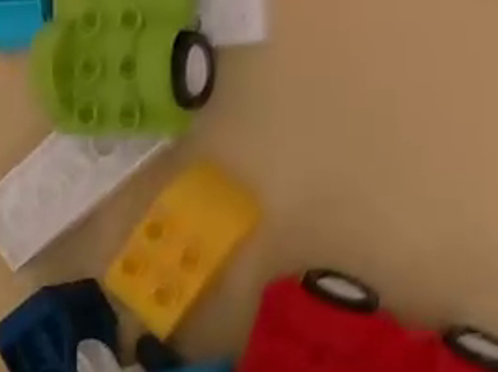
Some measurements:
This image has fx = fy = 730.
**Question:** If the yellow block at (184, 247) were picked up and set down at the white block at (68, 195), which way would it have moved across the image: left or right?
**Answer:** left

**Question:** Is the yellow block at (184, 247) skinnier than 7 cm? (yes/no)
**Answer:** yes

